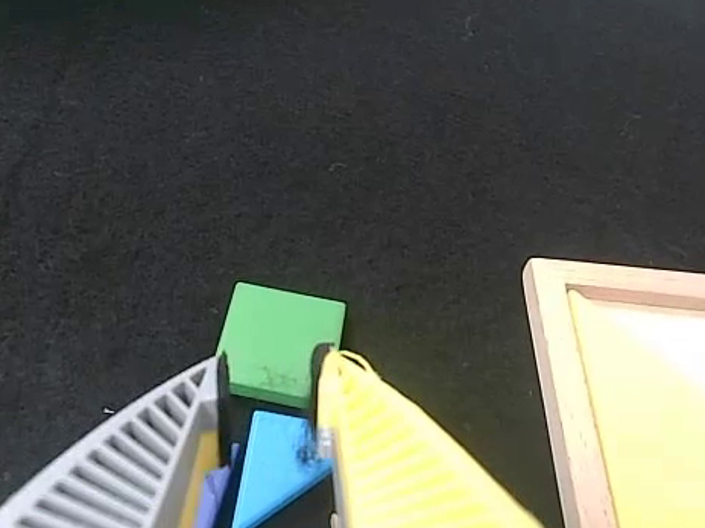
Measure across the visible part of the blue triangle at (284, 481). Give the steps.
True span ≈ 1.8 cm
Endpoints: (242, 474), (312, 487)
Span in pixels = √((312 − 242)² + (487 − 474)²) = 71 px
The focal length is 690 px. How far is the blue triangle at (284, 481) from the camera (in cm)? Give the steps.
Depth = focal length × true span / span in pixels = 690 × 1.8 / 71 = 17.5 cm
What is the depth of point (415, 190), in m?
0.25
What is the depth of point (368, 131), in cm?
26.9
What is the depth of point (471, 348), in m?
0.21
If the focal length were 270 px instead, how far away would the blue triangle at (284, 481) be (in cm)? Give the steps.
Depth = focal length × true span / span in pixels = 270 × 1.8 / 71 = 6.8 cm
